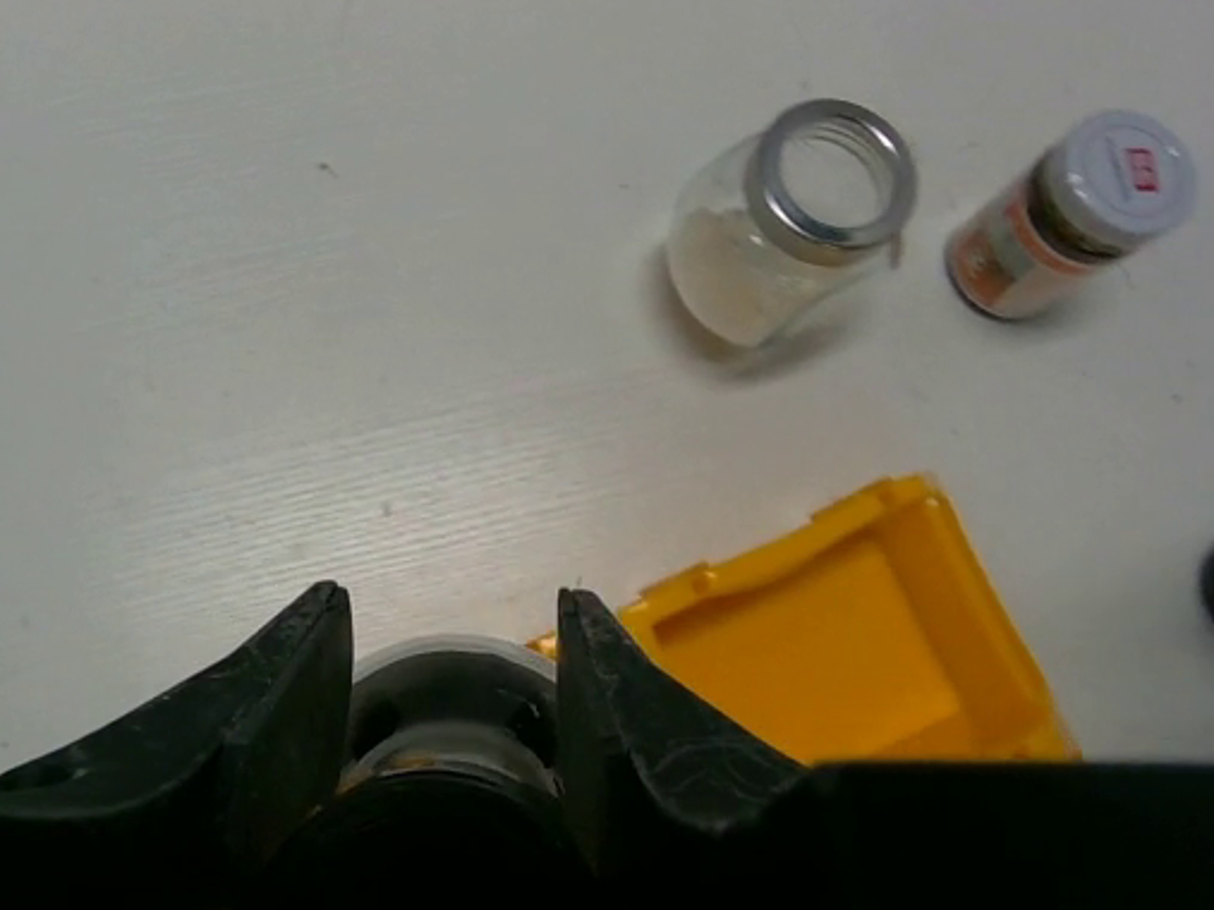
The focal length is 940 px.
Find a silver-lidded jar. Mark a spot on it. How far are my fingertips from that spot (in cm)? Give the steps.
Where the fingertips would meet: at (455, 606), depth ≈ 14.9 cm
Silver-lidded jar: at (798, 209), depth ≈ 37.6 cm
Ahead = object depth - fingertip depth = 37.6 - 14.9 = 22.7 cm
Right of the fingertips ≈ 12.9 cm
Down from the fingertips ≈ -13.3 cm
Total distance = √(ahead² + right² + down²) = √(22.7² + 12.9² + (-13.3)²) = 29.3 cm
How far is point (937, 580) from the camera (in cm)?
43.2
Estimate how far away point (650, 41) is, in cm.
50.6
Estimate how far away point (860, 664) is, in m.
0.442
